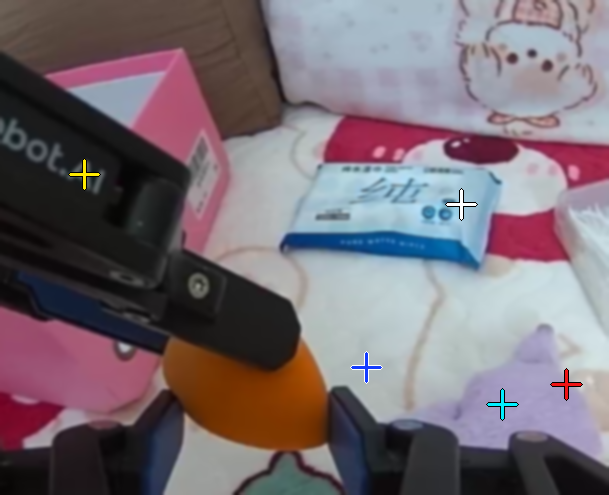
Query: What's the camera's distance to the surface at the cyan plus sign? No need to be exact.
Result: around 22 cm
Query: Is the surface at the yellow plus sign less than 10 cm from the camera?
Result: yes
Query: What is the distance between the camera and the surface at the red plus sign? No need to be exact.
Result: around 22 cm
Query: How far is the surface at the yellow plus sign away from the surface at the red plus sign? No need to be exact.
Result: around 22 cm
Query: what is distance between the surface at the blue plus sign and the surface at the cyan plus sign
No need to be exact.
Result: around 8 cm
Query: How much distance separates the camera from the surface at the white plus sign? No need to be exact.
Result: around 32 cm
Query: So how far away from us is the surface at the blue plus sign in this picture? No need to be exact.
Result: around 29 cm
